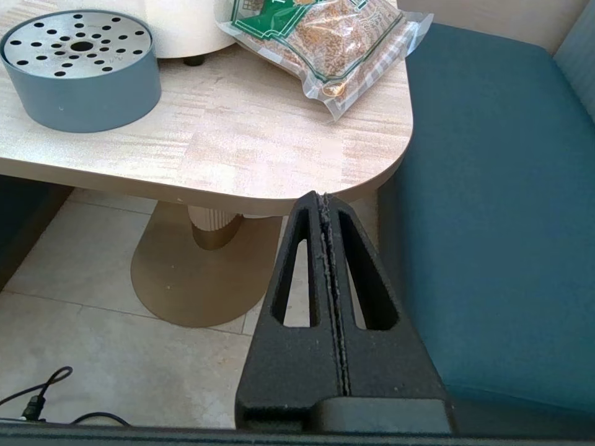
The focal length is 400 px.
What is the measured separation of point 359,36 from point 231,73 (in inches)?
5.07

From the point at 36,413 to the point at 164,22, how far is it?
2.570 ft

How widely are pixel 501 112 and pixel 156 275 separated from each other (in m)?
0.927

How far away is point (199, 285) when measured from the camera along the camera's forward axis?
1.041 metres

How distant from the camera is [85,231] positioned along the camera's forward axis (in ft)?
3.562

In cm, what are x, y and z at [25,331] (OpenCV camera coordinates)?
(-63.3, 25.3, 89.8)

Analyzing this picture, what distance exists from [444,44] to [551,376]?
0.918 meters

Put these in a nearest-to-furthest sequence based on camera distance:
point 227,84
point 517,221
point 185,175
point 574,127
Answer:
point 185,175 → point 227,84 → point 517,221 → point 574,127

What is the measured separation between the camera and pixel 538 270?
642mm

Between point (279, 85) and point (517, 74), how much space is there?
35.70 inches

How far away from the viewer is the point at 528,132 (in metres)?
0.882

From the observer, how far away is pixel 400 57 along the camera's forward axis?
0.416 meters

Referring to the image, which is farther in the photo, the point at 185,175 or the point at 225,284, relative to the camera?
the point at 225,284

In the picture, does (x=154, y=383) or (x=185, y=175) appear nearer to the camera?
(x=185, y=175)

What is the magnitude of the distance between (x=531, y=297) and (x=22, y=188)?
3.526 ft

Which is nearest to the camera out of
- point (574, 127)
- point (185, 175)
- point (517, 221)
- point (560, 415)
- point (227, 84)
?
point (185, 175)

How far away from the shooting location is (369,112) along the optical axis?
1.212 ft

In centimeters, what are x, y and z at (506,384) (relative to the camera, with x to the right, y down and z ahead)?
(27.2, 21.0, 52.5)

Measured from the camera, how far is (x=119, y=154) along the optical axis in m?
0.311

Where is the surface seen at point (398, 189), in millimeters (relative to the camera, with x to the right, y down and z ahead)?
(196, -65, 790)

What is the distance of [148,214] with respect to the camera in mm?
1139

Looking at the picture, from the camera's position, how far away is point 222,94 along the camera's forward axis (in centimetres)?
37.5

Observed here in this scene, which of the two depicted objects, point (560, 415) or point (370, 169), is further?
point (560, 415)
